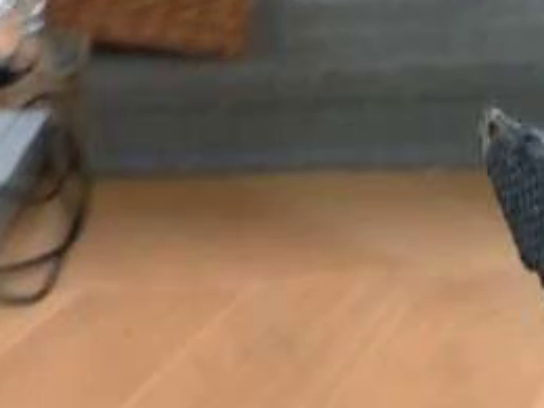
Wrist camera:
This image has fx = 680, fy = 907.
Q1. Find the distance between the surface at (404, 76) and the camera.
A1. 0.959 m

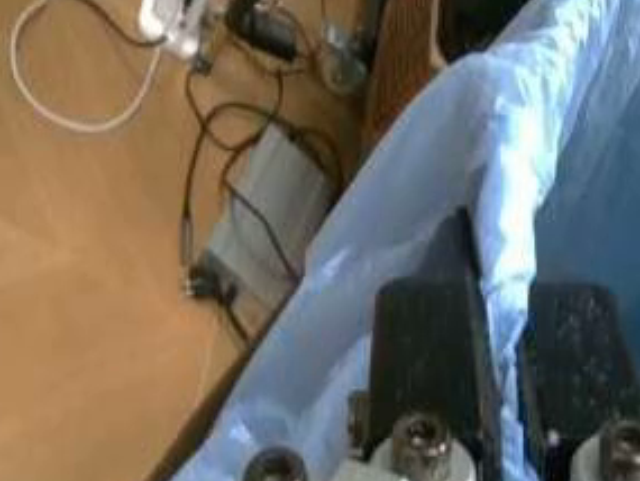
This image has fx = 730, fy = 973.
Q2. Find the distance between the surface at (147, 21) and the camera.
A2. 1.228 m

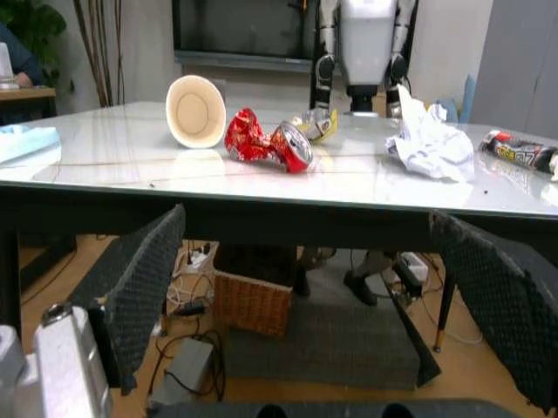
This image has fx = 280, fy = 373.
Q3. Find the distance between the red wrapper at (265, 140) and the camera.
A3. 0.391 m

